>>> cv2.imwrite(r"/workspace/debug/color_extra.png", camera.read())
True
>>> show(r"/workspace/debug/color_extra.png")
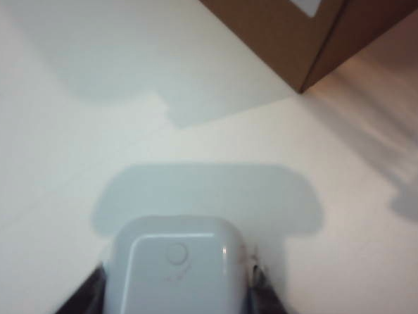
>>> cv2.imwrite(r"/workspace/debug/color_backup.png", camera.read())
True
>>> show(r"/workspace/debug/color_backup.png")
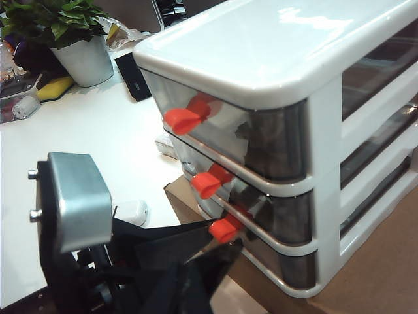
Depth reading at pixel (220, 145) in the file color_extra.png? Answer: Relative to the camera, pixel (220, 145) in the file color_extra.png sits at a depth of 5.1in.
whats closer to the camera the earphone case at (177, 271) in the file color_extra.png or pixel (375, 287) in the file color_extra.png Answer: Out of the earphone case at (177, 271) in the file color_extra.png and pixel (375, 287) in the file color_extra.png, closest to the camera is the earphone case at (177, 271) in the file color_extra.png.
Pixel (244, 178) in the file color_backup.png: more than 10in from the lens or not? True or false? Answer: False
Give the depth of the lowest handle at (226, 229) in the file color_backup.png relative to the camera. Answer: By my estimate, the lowest handle at (226, 229) in the file color_backup.png is 8.6in from the camera.
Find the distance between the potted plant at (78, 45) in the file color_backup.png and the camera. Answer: The depth of the potted plant at (78, 45) in the file color_backup.png is 32.0in.
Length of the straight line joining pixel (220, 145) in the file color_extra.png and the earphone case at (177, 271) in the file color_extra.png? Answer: Between pixel (220, 145) in the file color_extra.png and the earphone case at (177, 271) in the file color_extra.png, the distance is 2.3in.
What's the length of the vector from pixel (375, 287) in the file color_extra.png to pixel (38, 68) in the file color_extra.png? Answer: From pixel (375, 287) in the file color_extra.png to pixel (38, 68) in the file color_extra.png it is 6.3in.
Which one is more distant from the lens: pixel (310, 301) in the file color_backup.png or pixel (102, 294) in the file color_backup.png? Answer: Given pixel (310, 301) in the file color_backup.png and pixel (102, 294) in the file color_backup.png, the farther one from the lens is pixel (310, 301) in the file color_backup.png.
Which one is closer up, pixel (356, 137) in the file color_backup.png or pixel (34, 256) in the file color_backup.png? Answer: Of pixel (356, 137) in the file color_backup.png and pixel (34, 256) in the file color_backup.png, the one in front from the camera's view is pixel (356, 137) in the file color_backup.png.
